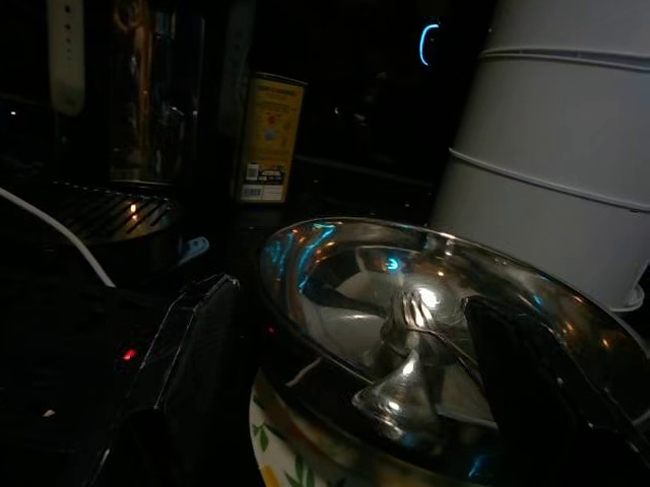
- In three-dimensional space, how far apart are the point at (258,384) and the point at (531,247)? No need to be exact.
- The actual distance between the point at (258,384) and the point at (531,247) is close to 12 in.
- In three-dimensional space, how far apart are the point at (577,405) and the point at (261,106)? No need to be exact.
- The actual distance between the point at (577,405) and the point at (261,106) is close to 17 in.
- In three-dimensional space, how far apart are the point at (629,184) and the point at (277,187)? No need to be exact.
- The actual distance between the point at (629,184) and the point at (277,187) is close to 13 in.
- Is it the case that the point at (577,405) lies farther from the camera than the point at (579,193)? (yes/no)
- no
